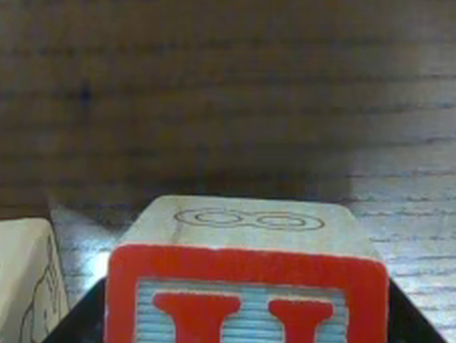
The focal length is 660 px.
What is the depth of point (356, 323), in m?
0.073
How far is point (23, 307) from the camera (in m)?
0.088
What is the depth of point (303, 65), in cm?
10.4
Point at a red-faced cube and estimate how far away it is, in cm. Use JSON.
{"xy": [249, 281], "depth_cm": 7.3}
